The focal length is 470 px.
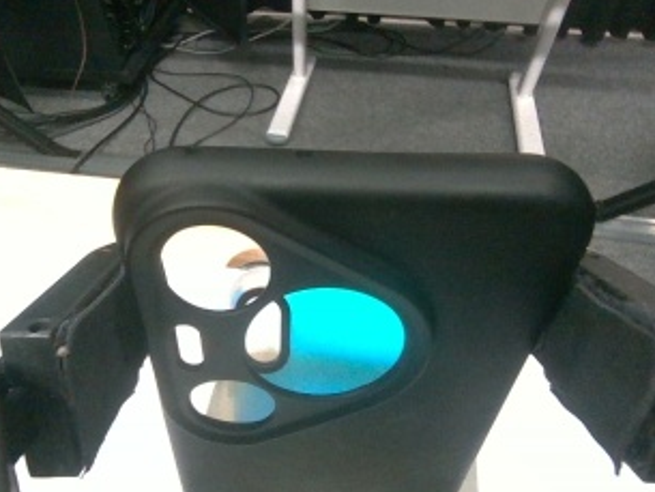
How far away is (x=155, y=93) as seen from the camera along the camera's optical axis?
1.61m

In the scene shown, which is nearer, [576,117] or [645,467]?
[645,467]

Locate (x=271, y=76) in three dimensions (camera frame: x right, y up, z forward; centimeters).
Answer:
(-20.7, 62.5, 169.9)

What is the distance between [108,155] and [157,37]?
60.1 cm

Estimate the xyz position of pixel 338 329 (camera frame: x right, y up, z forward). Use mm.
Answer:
(2, -15, 83)

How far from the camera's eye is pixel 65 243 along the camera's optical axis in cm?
34.1

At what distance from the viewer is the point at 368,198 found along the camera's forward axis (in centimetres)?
7.0

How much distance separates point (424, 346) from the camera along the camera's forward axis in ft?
0.28

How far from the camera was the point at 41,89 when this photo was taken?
145.7 centimetres

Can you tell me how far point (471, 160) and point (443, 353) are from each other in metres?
0.04

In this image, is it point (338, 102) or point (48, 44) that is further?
point (338, 102)

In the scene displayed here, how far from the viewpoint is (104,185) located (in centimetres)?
40.1

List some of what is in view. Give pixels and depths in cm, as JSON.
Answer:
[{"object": "phone case", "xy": [479, 250], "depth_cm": 7.6}]

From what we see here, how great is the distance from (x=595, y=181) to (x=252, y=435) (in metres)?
1.54

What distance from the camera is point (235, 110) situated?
1562 mm

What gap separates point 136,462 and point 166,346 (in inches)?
7.67

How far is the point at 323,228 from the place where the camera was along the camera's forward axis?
7.2cm

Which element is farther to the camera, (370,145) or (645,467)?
(370,145)
